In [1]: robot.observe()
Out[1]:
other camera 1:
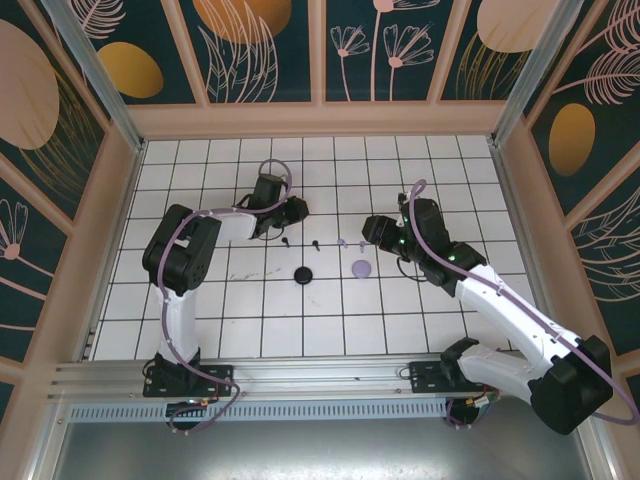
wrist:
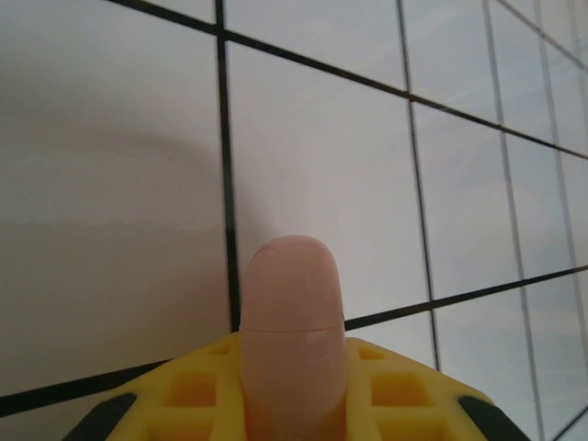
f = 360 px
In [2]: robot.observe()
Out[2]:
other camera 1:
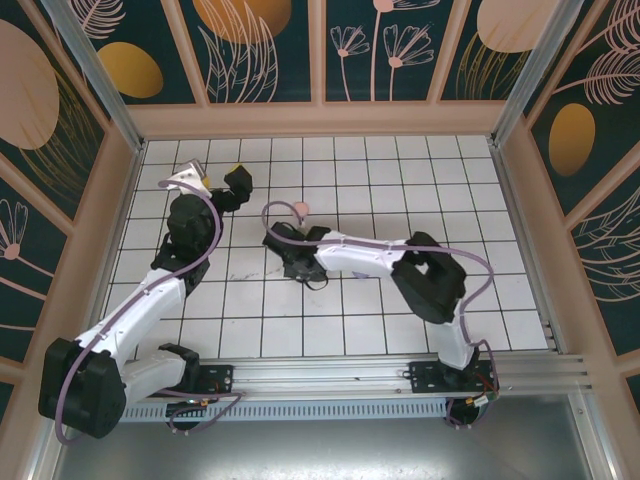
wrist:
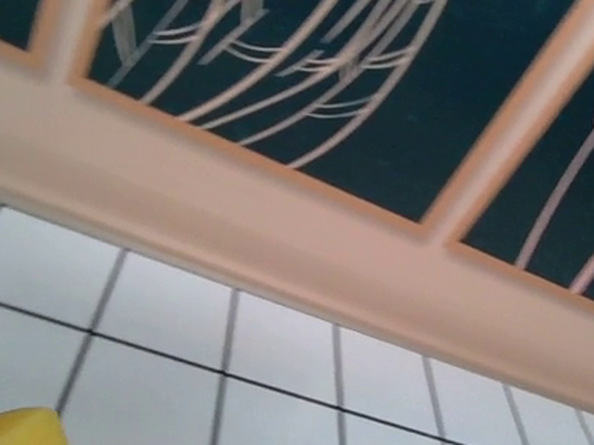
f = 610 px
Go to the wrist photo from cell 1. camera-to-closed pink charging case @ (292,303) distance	6.7 centimetres
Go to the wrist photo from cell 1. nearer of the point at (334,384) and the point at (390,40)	The point at (334,384)
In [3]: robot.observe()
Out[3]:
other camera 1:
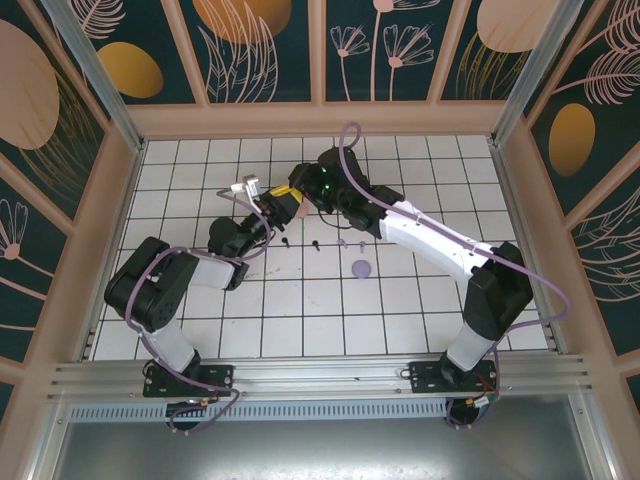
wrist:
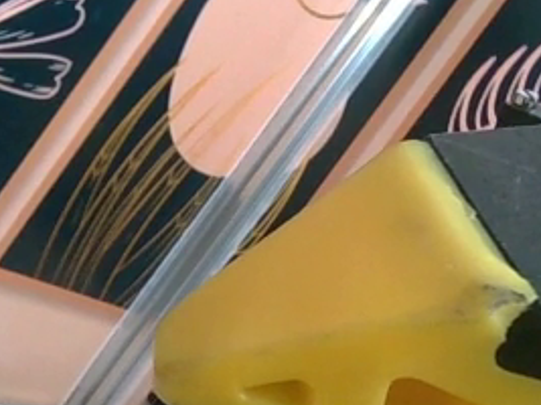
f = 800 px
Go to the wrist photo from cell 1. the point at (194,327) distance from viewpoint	10.0 centimetres
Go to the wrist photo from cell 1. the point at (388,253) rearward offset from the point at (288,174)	2.7 centimetres
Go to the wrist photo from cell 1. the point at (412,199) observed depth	16.7 centimetres
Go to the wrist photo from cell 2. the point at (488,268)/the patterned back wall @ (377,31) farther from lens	The point at (488,268)
